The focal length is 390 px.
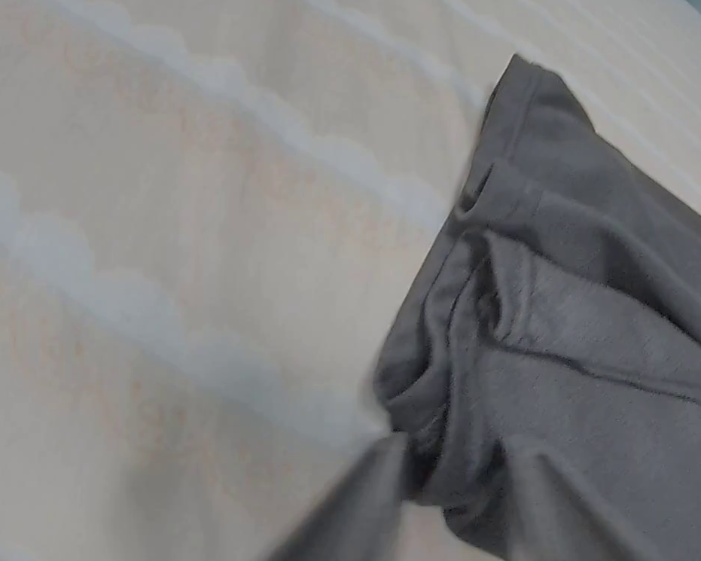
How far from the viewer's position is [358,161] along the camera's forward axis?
130 millimetres

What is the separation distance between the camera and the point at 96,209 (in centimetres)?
10.3

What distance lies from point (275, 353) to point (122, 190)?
0.063 m

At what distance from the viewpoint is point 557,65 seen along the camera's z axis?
19.7 cm

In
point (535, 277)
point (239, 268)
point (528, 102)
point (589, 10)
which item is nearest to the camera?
point (239, 268)

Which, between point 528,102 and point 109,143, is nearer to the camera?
point 109,143

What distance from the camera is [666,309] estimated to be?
134mm

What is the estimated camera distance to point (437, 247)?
129mm

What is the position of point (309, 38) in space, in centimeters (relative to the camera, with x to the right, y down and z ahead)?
(-2.1, -9.7, 14.5)

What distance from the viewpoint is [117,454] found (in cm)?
8.7

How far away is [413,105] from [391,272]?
7.5 cm

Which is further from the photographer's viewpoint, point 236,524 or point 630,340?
point 630,340

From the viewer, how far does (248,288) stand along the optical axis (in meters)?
0.107

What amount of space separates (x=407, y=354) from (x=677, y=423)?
125 millimetres

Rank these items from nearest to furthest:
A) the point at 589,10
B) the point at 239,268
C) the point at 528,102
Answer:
the point at 239,268 → the point at 528,102 → the point at 589,10

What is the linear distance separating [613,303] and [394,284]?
0.290 ft

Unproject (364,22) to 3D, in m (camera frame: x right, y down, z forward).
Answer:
(0.001, -0.116, 0.158)

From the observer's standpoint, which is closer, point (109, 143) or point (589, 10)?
point (109, 143)

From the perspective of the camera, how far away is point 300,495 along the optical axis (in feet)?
0.304

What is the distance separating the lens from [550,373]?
0.120 metres

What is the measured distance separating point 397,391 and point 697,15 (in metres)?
1.335

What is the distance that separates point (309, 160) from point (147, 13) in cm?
9.3

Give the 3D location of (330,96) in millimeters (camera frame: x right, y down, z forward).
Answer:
(-9, -66, 137)
